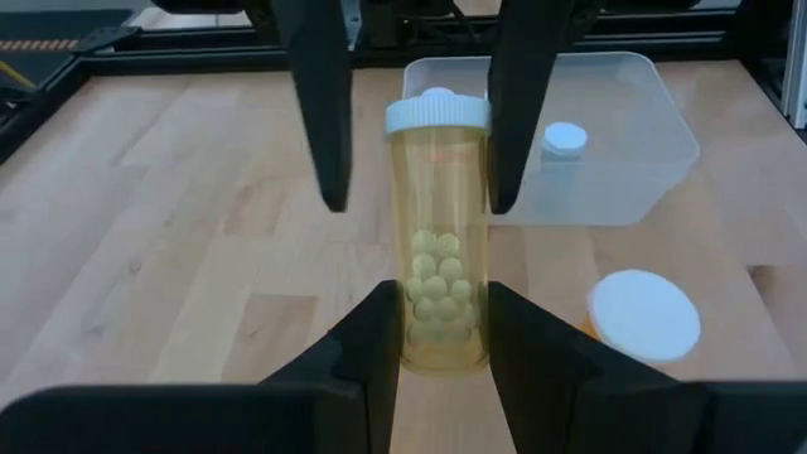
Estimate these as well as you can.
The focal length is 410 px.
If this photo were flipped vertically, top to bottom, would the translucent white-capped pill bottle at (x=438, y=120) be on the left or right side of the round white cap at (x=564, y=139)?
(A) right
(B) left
(B) left

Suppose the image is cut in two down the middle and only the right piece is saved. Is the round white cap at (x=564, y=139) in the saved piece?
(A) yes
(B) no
(A) yes

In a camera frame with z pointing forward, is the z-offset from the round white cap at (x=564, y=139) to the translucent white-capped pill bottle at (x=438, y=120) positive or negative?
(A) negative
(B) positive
(A) negative

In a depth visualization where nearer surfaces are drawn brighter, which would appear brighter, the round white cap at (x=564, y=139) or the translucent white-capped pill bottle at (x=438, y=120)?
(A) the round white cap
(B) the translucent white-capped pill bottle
(B) the translucent white-capped pill bottle

